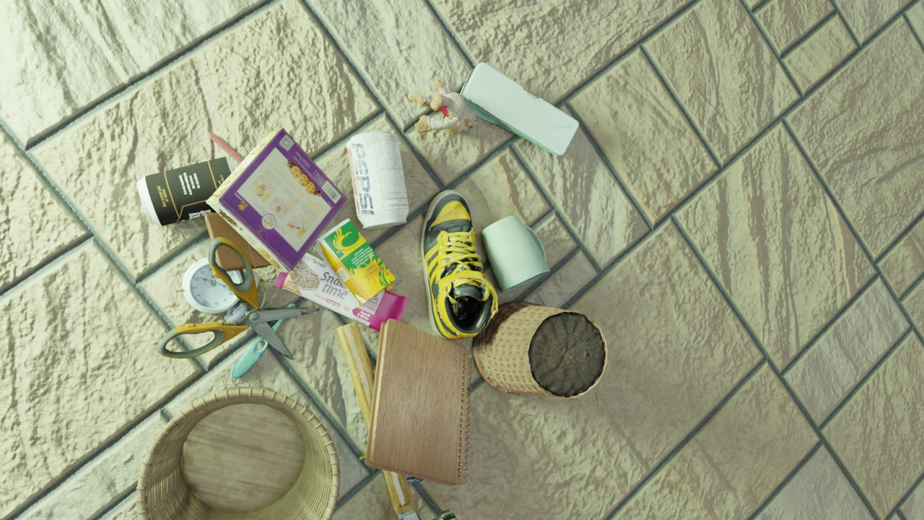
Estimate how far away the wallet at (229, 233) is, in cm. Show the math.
Edge pixels: (205, 214), (259, 268)
Physical span across the view ≈ 10.9 cm
Span in the image = √((259 - 205)² + (268 - 214)²) = 76 px
Focal length ≈ 660 px
Depth = focal length · physical span / span in the image = 660 · 10.9 / 76 = 94.7 cm
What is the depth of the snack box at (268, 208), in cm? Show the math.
Edge pixels: (240, 162), (318, 236)
Physical span across the view ≈ 15.2 cm
Span in the image = √((318 - 240)² + (236 - 162)²) = 108 px
Depth = focal length · physical span / span in the image = 660 · 15.2 / 108 = 92.9 cm
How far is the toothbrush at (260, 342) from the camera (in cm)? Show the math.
Edge pixels: (296, 305), (233, 377)
Physical span across the view ≈ 14.0 cm
Span in the image = √((296 - 233)² + (377 - 305)²) = 96 px
Depth = focal length · physical span / span in the image = 660 · 14.0 / 96 = 96.2 cm
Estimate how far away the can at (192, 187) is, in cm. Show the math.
Edge pixels: (138, 191), (235, 166)
Physical span across the view ≈ 14.0 cm
Span in the image = √((235 - 138)² + (191 - 166)²) = 100 px
Depth = focal length · physical span / span in the image = 660 · 14.0 / 100 = 92.4 cm
